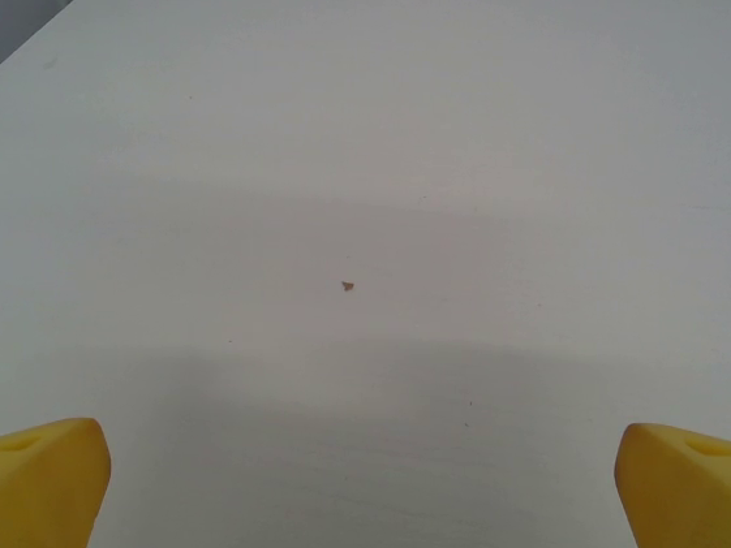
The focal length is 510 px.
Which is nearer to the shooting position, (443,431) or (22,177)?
(443,431)

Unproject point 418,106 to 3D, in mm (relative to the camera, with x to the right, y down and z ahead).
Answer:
(29, -91, 273)

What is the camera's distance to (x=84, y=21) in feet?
1.110

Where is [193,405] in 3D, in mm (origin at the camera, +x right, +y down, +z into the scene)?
(-57, 43, 170)

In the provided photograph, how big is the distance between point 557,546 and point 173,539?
10.8 cm

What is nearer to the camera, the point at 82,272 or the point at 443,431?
the point at 443,431

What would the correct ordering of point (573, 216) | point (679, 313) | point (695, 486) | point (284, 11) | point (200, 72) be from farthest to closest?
point (284, 11)
point (200, 72)
point (573, 216)
point (679, 313)
point (695, 486)

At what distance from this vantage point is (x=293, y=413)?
0.168 meters

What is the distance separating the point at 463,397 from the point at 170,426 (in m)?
0.096

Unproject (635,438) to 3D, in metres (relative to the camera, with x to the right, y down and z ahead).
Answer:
(0.048, 0.029, 0.092)

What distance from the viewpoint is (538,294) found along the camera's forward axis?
0.195 meters

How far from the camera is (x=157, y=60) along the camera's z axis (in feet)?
0.998

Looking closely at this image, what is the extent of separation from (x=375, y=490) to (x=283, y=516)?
2.8 centimetres

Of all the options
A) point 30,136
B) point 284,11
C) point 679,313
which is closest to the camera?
point 679,313

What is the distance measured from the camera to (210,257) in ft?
0.684

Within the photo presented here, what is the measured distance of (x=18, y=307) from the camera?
19.3 cm

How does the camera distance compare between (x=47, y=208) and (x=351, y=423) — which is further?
(x=47, y=208)

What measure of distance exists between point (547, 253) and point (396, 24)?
0.679 feet

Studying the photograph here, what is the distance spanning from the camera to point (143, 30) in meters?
0.328

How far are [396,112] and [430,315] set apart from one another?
12.9cm

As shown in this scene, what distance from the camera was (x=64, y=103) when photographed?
27.6 centimetres

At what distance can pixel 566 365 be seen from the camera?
0.177 m

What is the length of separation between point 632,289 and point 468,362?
7.4cm
